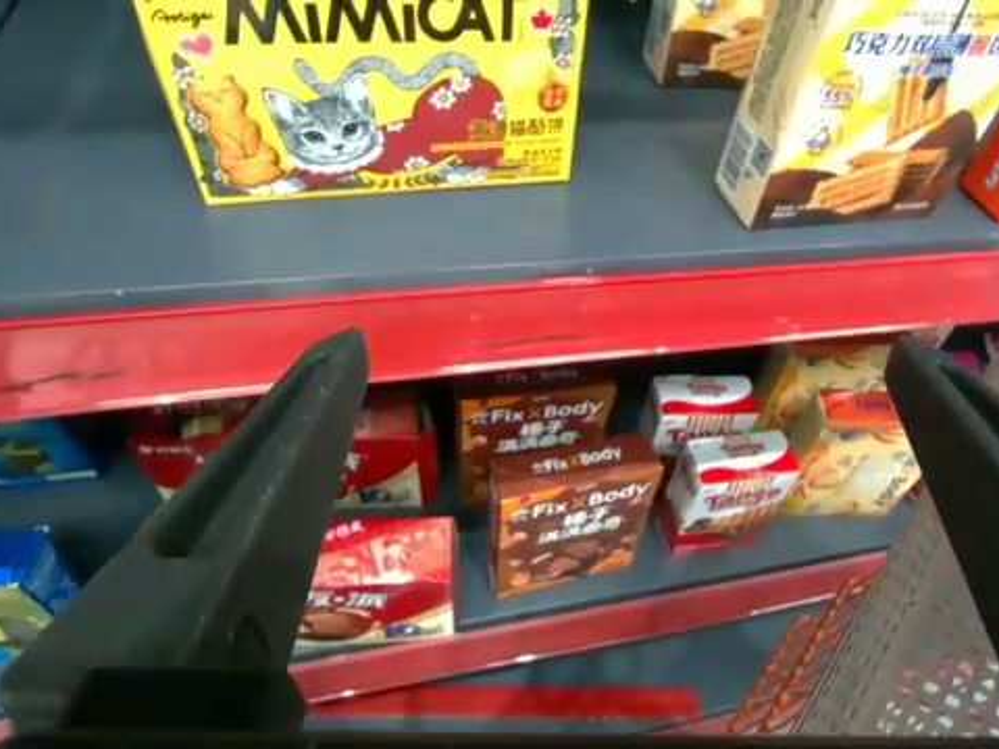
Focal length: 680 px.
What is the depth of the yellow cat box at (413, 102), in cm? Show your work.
Real size ≈ 18.5 cm
Edges: (167, 102), (579, 102)
Size in pixels = 579 - 167 = 412 px
Distance = focal length · real size / size in pixels = 680 · 18.5 / 412 = 30.5 cm
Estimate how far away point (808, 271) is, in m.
0.373
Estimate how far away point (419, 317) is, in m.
0.315
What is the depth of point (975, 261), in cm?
40.1
